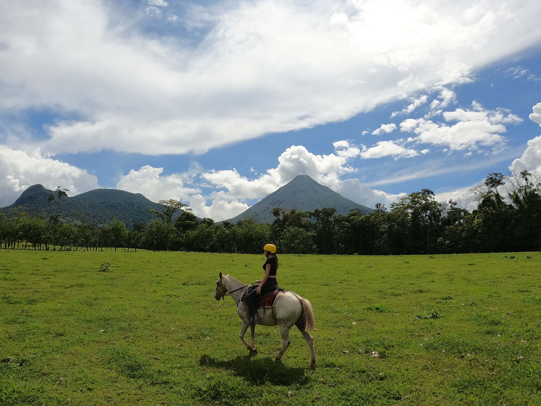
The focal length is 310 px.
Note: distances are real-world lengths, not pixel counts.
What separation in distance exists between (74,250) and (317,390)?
82469mm

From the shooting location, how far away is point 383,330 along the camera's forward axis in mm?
11578

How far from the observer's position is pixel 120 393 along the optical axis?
7.21 meters

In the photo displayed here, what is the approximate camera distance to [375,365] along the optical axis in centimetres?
858

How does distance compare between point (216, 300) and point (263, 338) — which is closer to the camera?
point (263, 338)

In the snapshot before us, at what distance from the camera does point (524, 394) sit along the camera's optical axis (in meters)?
6.66

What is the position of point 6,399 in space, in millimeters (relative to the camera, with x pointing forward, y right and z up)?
(6570, -5650, -4209)

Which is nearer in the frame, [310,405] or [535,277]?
[310,405]

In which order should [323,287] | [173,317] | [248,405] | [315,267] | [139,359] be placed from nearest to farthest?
[248,405] < [139,359] < [173,317] < [323,287] < [315,267]

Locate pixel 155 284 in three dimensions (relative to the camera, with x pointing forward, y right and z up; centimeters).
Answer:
(2166, -811, -577)

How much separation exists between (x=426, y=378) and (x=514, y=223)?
61.6 meters

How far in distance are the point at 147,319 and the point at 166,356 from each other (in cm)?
468

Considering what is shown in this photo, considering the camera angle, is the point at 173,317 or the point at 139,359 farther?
the point at 173,317

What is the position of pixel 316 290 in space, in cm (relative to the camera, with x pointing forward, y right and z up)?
(2017, 304, -573)

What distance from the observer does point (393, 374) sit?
26.2ft

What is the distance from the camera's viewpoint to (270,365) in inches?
332

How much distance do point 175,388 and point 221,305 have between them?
8734 mm

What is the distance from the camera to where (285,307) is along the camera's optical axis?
8.55 metres

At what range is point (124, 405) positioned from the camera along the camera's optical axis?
6.72m

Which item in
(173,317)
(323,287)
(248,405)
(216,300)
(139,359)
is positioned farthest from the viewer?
(323,287)

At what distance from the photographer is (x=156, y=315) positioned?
45.8 feet

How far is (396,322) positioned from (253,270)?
62.1 ft

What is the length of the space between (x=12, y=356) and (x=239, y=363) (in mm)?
6601
